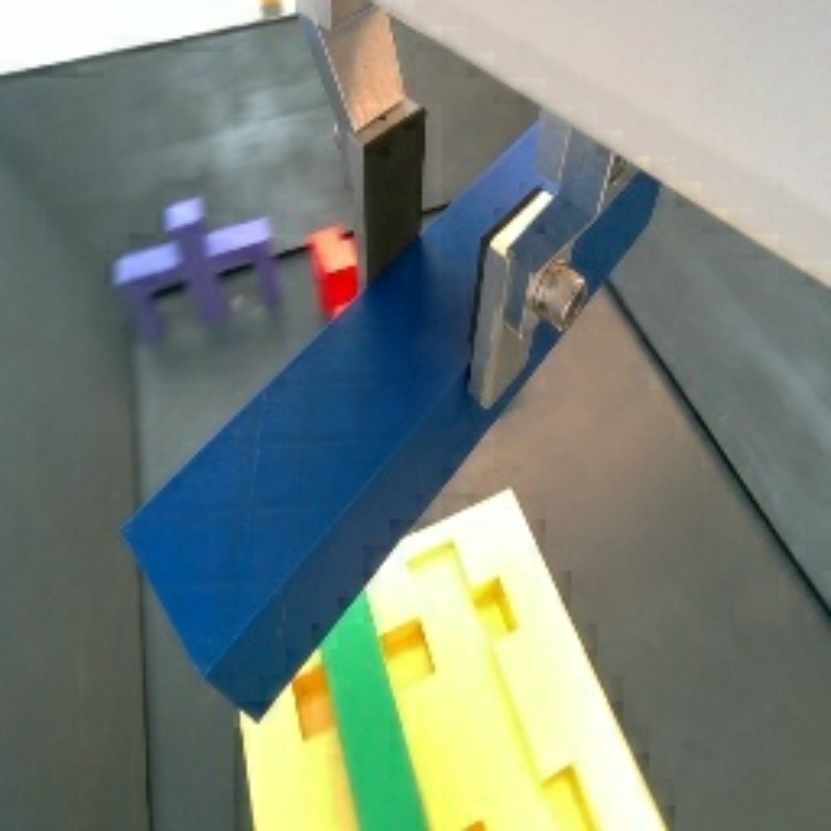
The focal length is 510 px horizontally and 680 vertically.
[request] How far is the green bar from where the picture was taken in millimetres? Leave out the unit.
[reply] 294
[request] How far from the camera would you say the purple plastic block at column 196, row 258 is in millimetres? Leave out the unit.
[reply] 527
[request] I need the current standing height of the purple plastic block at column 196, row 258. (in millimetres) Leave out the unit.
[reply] 102
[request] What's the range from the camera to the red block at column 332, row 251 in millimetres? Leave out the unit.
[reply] 483
